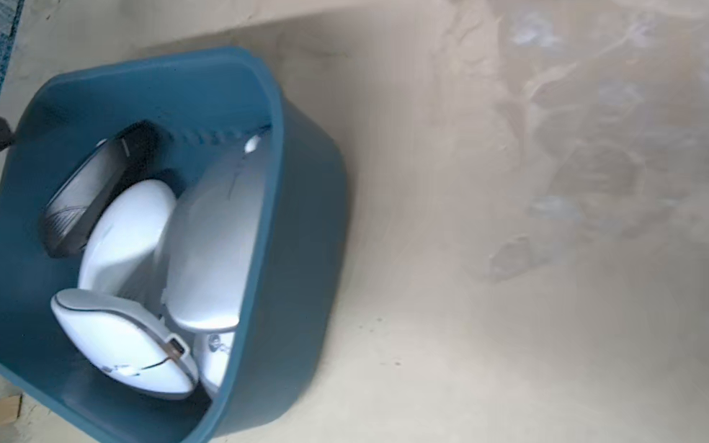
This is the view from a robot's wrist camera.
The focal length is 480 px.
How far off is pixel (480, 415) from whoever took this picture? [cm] Depth: 18.4 cm.
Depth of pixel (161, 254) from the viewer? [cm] 27.8 cm, roughly.
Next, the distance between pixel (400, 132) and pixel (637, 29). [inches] Around 4.0 in.
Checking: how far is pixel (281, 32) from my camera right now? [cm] Its depth is about 30.1 cm.
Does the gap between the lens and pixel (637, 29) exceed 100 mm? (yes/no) yes
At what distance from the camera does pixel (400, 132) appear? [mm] Somewhere near 235 mm.
